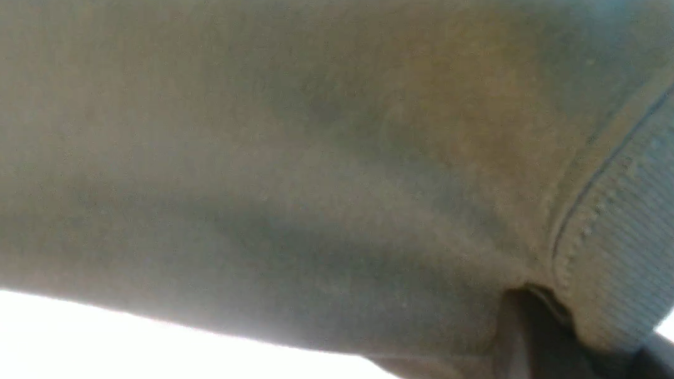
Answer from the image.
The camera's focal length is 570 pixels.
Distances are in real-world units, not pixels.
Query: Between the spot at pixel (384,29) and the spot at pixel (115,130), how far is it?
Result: 8.2cm.
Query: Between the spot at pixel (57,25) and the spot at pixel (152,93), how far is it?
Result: 3.2cm.
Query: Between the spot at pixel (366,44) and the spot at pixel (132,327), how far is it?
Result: 14.1cm.
